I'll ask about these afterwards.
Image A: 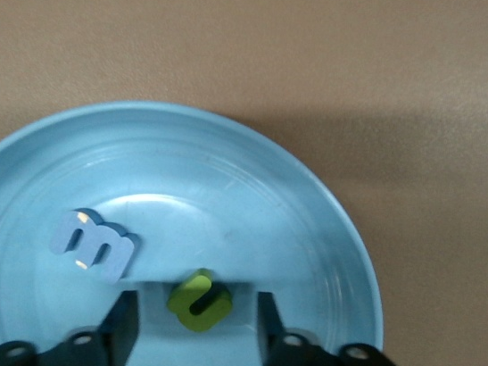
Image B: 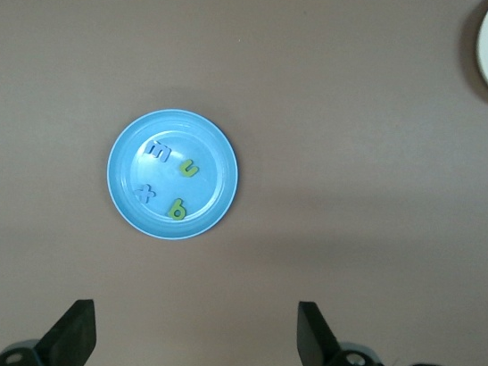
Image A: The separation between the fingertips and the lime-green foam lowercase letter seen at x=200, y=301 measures 1.1 cm.
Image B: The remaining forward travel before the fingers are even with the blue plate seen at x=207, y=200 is 39.1 cm.
